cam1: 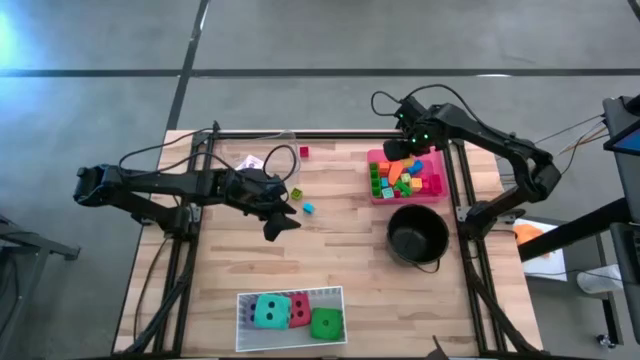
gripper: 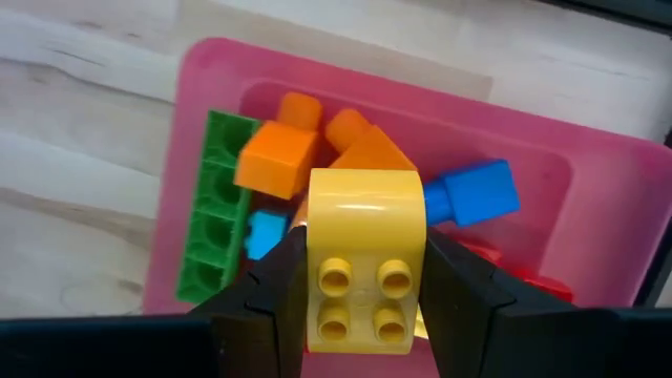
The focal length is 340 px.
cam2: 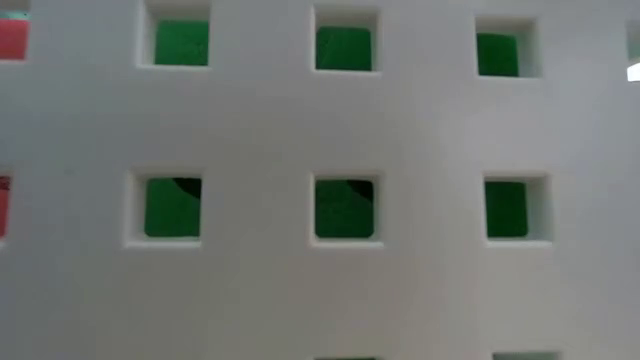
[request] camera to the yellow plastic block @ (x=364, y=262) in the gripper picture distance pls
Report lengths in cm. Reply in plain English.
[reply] The distance between the lens and the yellow plastic block @ (x=364, y=262) in the gripper picture is 8.9 centimetres.
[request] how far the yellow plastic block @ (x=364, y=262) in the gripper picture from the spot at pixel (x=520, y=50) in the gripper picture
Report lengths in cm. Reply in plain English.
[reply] The distance of the yellow plastic block @ (x=364, y=262) in the gripper picture from the spot at pixel (x=520, y=50) in the gripper picture is about 20.6 centimetres.
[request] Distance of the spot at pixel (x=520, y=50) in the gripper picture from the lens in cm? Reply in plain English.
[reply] The spot at pixel (x=520, y=50) in the gripper picture sits 22.1 centimetres from the camera.
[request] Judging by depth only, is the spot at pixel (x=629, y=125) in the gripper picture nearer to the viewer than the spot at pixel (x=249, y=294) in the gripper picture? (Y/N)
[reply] N
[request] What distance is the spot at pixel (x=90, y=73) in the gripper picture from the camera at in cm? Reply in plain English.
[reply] The camera is separated from the spot at pixel (x=90, y=73) in the gripper picture by 25.0 centimetres.
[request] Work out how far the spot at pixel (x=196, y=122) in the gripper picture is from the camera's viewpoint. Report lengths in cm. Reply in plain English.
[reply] The spot at pixel (x=196, y=122) in the gripper picture lies at roughly 24.8 centimetres from the camera.
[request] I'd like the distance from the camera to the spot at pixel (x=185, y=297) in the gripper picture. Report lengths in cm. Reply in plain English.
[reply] The photo places the spot at pixel (x=185, y=297) in the gripper picture at a depth of 22.4 centimetres.
